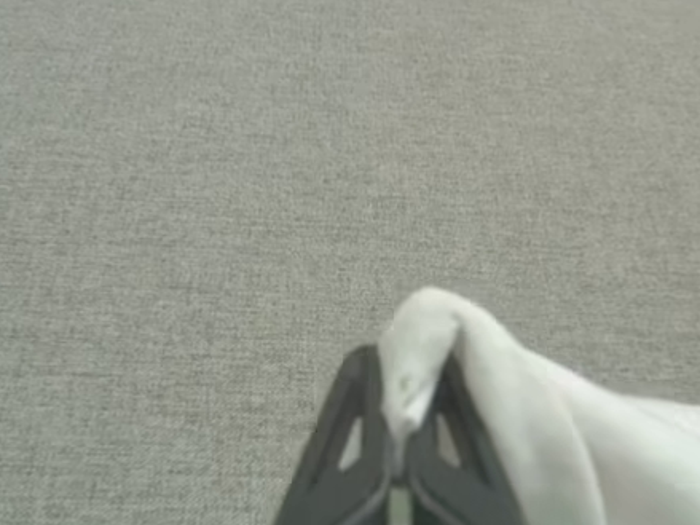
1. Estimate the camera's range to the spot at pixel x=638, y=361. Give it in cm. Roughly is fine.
The camera is 20 cm from the spot at pixel x=638, y=361.
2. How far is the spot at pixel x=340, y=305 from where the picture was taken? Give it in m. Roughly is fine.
Approximately 0.21 m.
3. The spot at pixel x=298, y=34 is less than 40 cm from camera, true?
yes
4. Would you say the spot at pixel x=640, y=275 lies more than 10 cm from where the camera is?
yes
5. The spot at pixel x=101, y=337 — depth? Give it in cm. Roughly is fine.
19 cm from the camera.
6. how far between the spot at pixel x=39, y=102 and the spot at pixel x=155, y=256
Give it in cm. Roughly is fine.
Close to 8 cm.
